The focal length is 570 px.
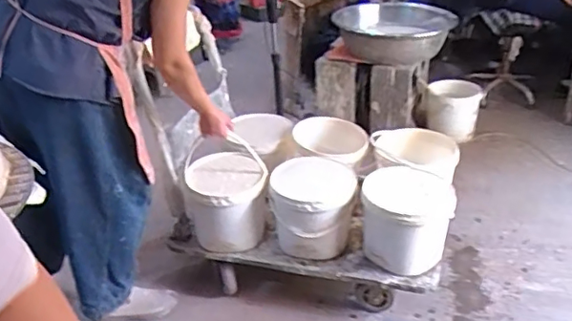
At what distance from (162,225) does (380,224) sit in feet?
3.198

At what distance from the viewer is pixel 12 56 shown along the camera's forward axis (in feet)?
4.517

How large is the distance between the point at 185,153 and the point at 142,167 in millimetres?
365

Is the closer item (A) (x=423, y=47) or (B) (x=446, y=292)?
(B) (x=446, y=292)

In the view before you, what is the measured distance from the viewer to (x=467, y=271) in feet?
6.659

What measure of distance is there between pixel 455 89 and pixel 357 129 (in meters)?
1.004

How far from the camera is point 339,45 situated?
2857 mm

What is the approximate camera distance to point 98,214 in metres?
1.564

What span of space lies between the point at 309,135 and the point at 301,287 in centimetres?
54.0

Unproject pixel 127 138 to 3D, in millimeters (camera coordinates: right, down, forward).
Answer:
(-430, -61, 1533)

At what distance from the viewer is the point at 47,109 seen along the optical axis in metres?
1.407

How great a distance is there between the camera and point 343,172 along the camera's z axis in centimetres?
177.7

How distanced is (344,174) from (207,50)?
0.795 meters

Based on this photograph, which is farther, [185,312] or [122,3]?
[185,312]

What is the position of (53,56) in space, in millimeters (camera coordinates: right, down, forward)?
(-551, -246, 1336)

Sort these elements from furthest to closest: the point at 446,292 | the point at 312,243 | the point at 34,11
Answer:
1. the point at 446,292
2. the point at 312,243
3. the point at 34,11

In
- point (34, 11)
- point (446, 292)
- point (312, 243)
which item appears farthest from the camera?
point (446, 292)

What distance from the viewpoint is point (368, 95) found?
292.5 cm

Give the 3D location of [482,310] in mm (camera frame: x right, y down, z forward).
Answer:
(642, 491, 1862)

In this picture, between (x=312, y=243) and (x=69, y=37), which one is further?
(x=312, y=243)

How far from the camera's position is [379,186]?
5.732 ft

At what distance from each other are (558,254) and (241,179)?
119.1 cm

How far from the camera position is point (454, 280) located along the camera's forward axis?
2.002 meters
